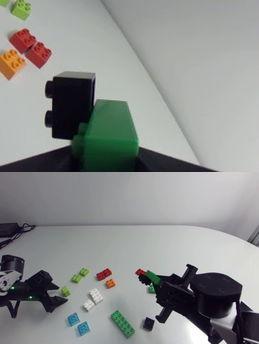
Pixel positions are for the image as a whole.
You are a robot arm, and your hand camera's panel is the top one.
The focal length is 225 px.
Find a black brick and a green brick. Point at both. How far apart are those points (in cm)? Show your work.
Black brick: at (72, 103), depth ≈ 10.6 cm
Green brick: at (106, 155), depth ≈ 7.7 cm
Offset across the image ≈ 2.3 cm
Depth offset = 10.6 − 7.7 = 2.9 cm
Total distance = √(offset across the image² + depth offset²) = √(2.3² + 2.9²) = 3.7 cm
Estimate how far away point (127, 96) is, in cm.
53.2
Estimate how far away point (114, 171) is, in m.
0.078
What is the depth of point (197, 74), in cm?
68.6
